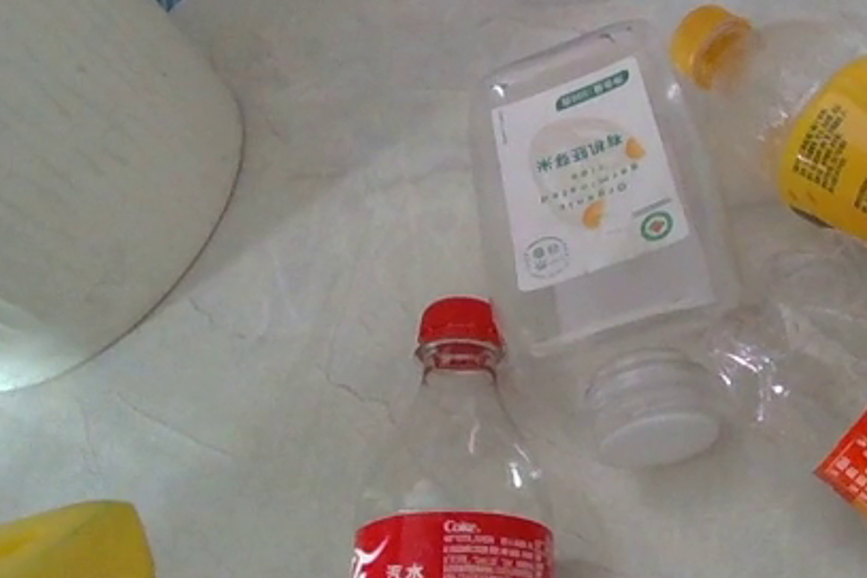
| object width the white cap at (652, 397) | 36 mm |
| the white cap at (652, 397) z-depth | 250 mm |
